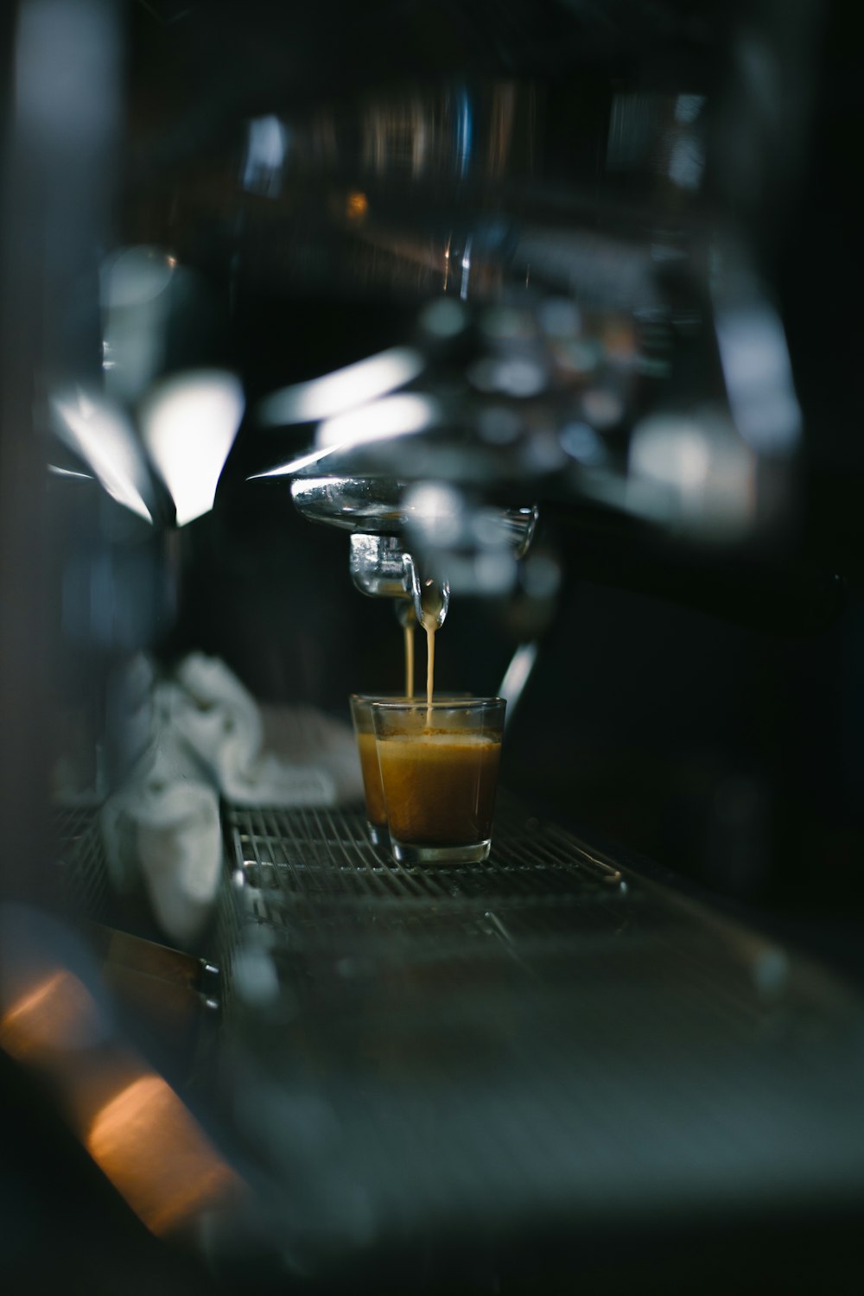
Operator: camera to the glass cup at pixel [439, 775] distance pls
Answer in m. No need to be exact.
Robot: 0.57 metres or so.
Operator: Between the spot at pixel [74, 105] and the glass rim at pixel [439, 704], what's the distance in m? No need to be exact.
Robot: Around 0.25 metres.
Operator: which one is more distant the spot at pixel [702, 711] or the spot at pixel [74, 105]
Robot: The spot at pixel [702, 711] is farther.
Operator: So how far away from us is the glass rim at pixel [439, 704] in this picture in m? No need to be exact.
Robot: Somewhere near 0.58 metres.
Operator: What depth does the camera see the spot at pixel [821, 707] at in m? No need to be exact.
Robot: Looks like 0.59 metres.
